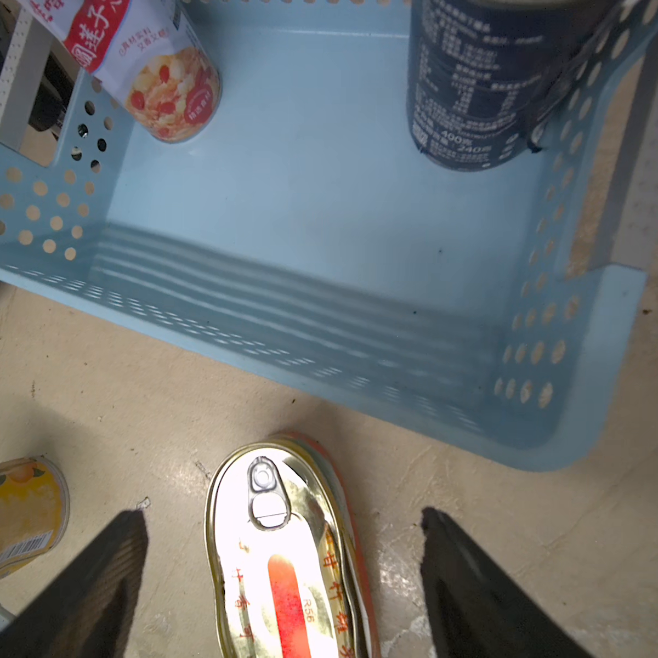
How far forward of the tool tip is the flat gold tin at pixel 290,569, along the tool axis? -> 44 millimeters
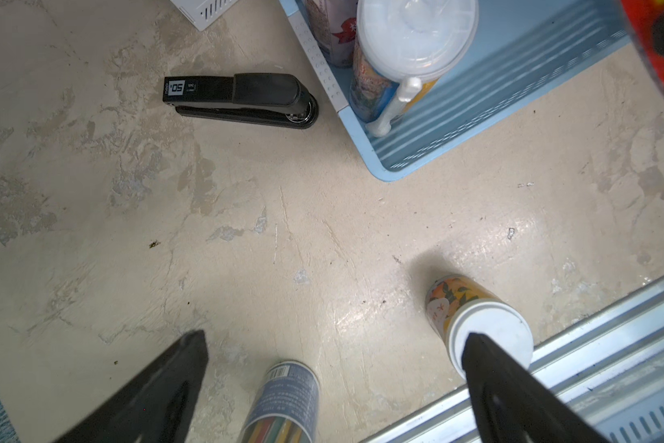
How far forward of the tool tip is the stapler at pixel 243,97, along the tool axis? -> 187 millimeters
